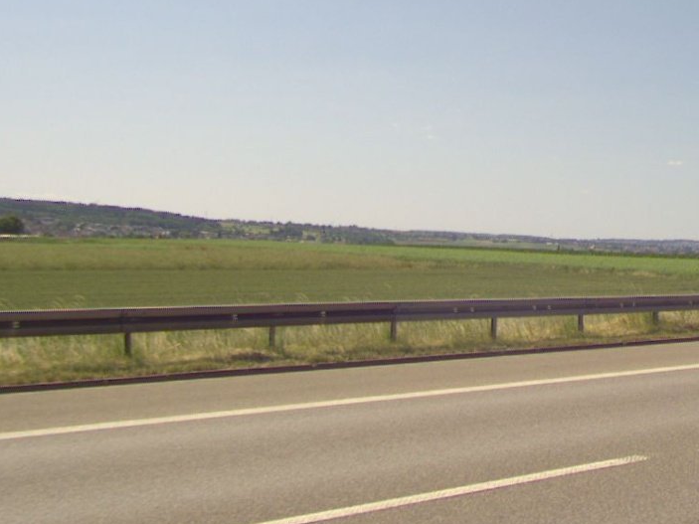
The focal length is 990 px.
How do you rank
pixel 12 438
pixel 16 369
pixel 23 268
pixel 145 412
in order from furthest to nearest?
1. pixel 23 268
2. pixel 16 369
3. pixel 145 412
4. pixel 12 438

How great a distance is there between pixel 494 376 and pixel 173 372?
3899 mm

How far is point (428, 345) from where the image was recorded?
14697 mm

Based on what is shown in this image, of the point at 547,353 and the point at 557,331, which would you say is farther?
the point at 557,331

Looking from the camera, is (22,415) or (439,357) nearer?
(22,415)

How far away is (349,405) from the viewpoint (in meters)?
10.0

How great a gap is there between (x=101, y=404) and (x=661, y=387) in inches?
236

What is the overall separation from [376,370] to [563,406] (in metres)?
3.89

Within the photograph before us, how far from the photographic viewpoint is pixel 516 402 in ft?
32.9

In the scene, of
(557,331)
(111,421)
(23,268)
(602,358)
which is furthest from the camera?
(23,268)

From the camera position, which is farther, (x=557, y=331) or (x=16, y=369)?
(x=557, y=331)

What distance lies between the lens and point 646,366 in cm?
1299

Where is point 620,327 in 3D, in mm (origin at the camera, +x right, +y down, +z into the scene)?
(4985, 1180, 17641)

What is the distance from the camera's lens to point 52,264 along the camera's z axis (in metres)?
67.5

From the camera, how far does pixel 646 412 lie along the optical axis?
30.2ft

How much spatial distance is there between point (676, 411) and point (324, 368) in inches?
208

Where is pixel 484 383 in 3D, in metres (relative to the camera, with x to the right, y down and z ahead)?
(1.61, 1.39, 11.56)

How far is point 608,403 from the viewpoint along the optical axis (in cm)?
989

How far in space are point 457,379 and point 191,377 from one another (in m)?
3.25

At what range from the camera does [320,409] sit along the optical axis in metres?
9.72

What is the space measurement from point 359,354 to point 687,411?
560cm

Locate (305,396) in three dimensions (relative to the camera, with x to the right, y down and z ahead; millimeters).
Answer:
(-430, 1374, 10699)

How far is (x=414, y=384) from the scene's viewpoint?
37.9 ft
